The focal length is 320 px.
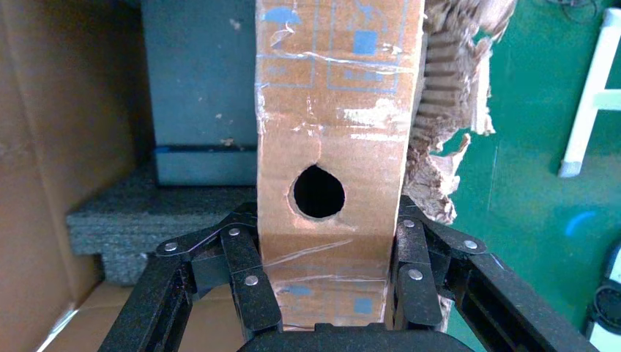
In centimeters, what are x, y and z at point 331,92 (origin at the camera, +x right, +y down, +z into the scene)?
(0.6, -2.7, 10.0)

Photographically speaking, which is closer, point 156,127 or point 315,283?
point 315,283

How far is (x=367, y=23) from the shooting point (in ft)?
0.312

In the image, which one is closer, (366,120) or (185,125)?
(366,120)

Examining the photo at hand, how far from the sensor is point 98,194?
1.132 feet

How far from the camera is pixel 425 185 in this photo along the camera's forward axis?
0.194 meters

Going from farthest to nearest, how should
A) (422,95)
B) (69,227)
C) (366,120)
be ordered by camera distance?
(69,227), (422,95), (366,120)

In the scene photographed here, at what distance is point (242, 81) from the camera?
1.240ft

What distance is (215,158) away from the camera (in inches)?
14.58

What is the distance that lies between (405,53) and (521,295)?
76mm

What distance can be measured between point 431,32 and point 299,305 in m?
0.160

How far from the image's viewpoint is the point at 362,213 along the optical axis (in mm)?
111

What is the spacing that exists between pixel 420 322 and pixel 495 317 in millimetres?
30

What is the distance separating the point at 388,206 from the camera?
0.362ft

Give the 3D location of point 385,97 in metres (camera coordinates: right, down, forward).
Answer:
(0.023, -0.026, 0.100)

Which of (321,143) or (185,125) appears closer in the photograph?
(321,143)

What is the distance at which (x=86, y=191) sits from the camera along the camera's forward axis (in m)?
0.331

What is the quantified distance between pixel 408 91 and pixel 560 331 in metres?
0.074

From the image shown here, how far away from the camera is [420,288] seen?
88 mm

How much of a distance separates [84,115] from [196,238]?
1.014 ft

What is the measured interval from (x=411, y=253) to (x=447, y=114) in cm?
10.6

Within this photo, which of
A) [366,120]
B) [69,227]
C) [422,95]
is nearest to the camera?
[366,120]

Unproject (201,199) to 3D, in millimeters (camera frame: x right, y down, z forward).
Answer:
(-120, 21, 342)
